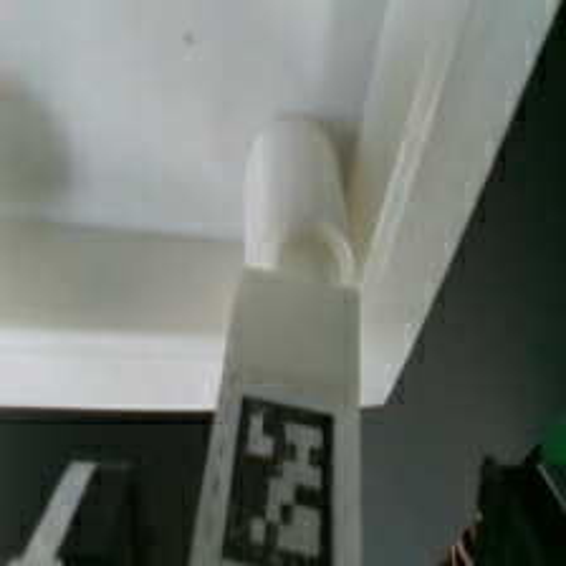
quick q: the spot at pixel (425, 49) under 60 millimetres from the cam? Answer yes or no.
no
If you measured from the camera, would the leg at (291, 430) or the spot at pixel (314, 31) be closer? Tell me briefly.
The leg at (291, 430) sits closer.
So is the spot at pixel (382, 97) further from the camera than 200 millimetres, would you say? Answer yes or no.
no
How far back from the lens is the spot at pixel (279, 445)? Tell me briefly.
83 millimetres or so.
